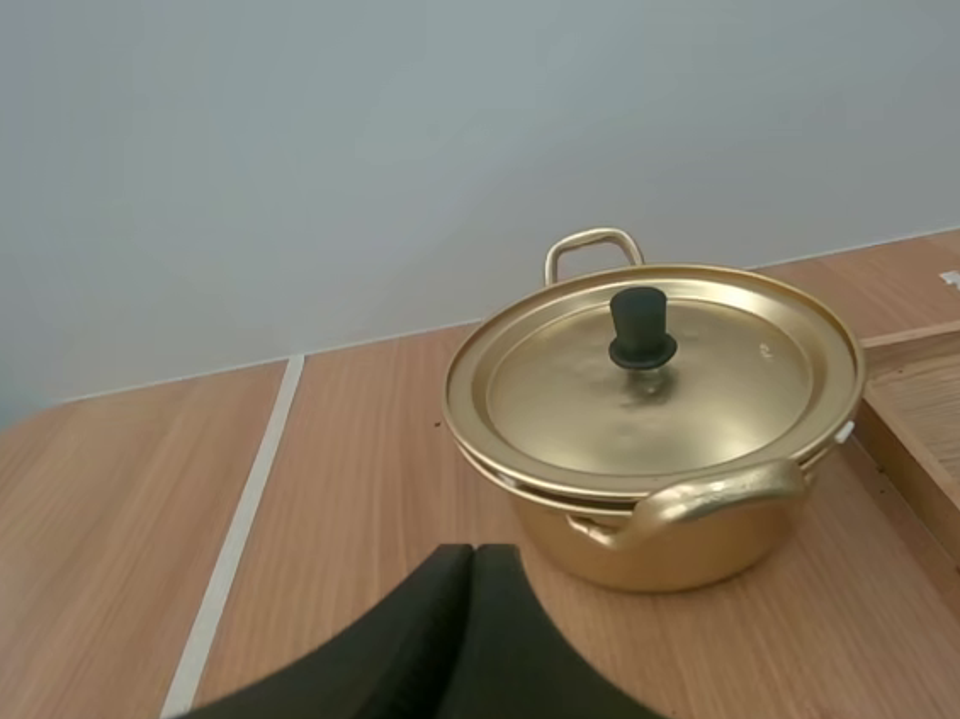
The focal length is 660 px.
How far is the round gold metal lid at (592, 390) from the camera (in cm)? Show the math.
Actual span ≈ 16.5 cm
Edge pixels: (449, 422), (850, 334)
Apparent span = √((850 - 449)² + (422 - 334)²) = 411 px
Distance = focal length · actual span / apparent span = 660 · 16.5 / 411 = 26.5 cm
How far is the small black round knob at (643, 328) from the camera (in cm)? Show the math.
Actual span ≈ 3.2 cm
Edge pixels: (643, 288), (643, 369)
Apparent span = 369 - 288 = 81 px
Distance = focal length · actual span / apparent span = 660 · 3.2 / 81 = 26.1 cm
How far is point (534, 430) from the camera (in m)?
0.252
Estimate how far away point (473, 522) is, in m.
0.318
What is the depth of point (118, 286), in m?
0.439
